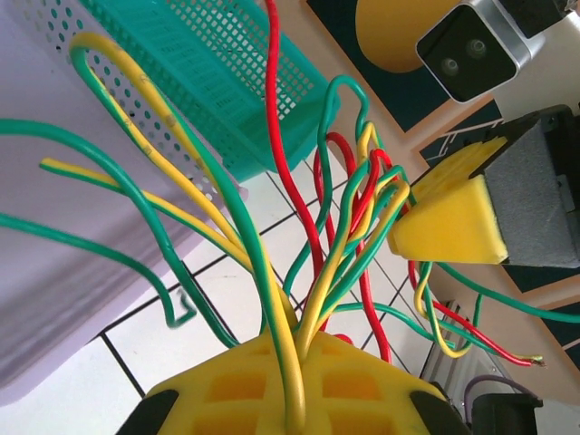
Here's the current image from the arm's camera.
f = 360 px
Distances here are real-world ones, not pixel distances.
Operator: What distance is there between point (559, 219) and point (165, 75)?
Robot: 33.8 centimeters
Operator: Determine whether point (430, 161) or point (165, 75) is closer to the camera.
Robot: point (165, 75)
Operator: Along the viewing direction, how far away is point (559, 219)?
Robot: 13.8 centimeters
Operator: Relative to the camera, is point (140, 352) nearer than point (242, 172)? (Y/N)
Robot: Y
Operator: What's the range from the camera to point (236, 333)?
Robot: 37.1 centimeters
